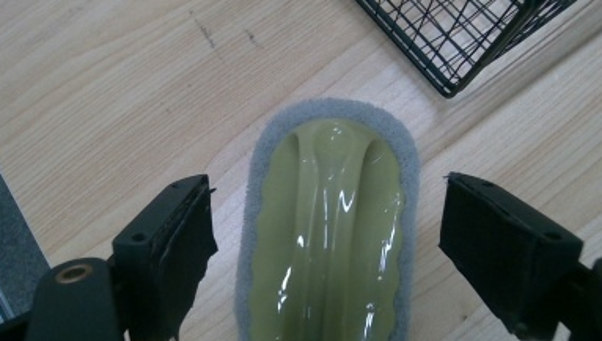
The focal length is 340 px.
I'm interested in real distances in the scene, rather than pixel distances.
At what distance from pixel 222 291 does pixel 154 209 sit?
10.8cm

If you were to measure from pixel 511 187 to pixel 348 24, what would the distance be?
0.397ft

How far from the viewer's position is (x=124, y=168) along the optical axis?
0.188 m

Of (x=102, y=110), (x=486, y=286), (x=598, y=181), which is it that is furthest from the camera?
(x=102, y=110)

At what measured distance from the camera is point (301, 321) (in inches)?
4.81

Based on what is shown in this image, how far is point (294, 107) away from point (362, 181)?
6.9 cm

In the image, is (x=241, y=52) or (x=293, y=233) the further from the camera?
(x=241, y=52)

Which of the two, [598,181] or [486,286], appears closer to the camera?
[486,286]

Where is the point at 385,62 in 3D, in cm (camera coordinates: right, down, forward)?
(4.6, -5.9, 18.6)

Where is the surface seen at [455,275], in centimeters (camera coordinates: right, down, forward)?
(7.5, 5.1, 16.6)

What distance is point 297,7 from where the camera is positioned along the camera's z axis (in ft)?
0.643

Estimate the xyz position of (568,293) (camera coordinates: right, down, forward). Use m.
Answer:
(0.054, 0.025, 0.070)

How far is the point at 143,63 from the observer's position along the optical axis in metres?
0.198

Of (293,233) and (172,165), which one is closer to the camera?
(293,233)

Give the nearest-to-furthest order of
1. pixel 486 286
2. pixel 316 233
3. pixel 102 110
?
1. pixel 486 286
2. pixel 316 233
3. pixel 102 110

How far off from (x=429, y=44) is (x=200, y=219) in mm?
154

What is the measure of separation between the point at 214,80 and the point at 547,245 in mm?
172

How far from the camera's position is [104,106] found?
0.196 metres

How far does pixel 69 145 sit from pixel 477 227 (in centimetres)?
21.2

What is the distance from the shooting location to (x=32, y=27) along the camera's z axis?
0.212 meters

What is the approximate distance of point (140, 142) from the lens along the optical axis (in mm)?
190

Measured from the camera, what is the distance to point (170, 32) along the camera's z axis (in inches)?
7.88

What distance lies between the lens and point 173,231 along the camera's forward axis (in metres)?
0.076
